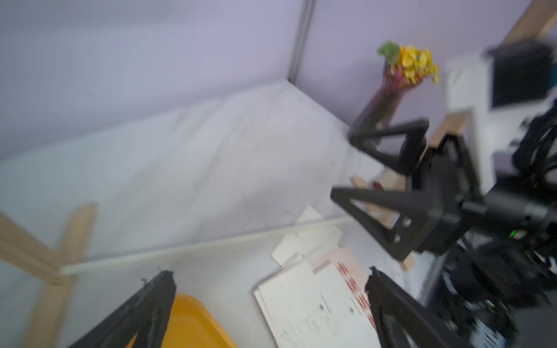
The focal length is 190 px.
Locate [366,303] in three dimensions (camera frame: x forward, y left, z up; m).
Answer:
(0.344, -0.163, -0.218)

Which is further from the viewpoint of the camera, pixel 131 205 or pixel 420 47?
pixel 420 47

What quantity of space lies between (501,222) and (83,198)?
1.898 ft

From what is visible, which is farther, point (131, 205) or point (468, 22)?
point (468, 22)

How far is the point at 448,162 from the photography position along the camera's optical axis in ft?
0.553

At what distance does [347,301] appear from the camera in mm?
340

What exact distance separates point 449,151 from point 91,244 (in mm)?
508

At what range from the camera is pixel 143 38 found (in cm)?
44.5

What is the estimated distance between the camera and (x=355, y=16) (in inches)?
24.18

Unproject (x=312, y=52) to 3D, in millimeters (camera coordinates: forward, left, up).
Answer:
(772, -151, 441)

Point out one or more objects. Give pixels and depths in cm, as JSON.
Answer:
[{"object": "postcards", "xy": [310, 304], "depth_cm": 32.8}]

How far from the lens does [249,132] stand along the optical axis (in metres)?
0.570

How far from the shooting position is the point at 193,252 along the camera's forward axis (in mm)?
347

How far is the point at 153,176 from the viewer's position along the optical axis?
0.424 metres

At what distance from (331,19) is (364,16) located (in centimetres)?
11.8

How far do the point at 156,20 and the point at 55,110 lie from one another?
285mm

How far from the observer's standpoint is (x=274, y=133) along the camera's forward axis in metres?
0.589

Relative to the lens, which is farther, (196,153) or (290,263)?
(196,153)
